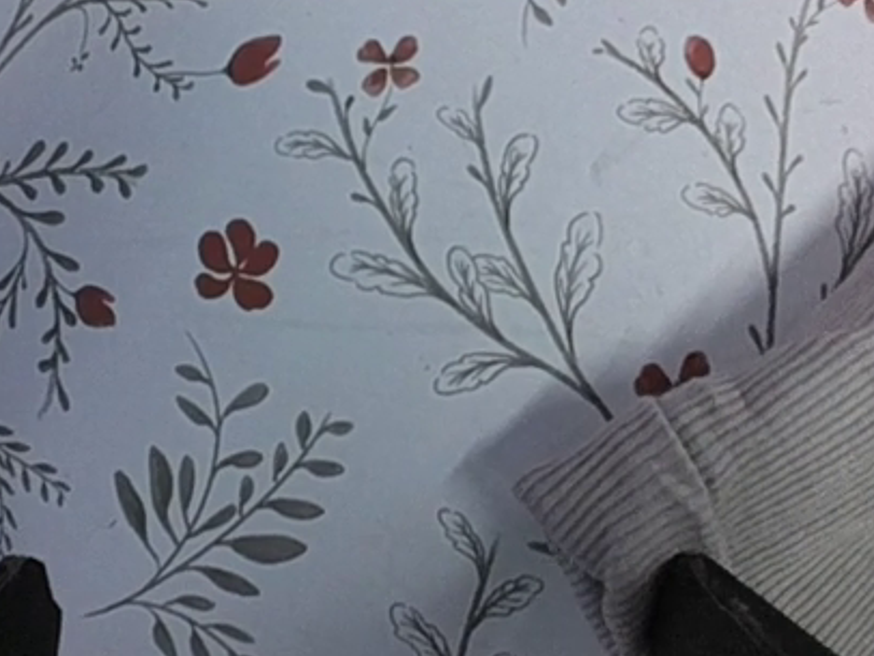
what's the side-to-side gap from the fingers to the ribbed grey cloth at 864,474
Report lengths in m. 0.074 metres right
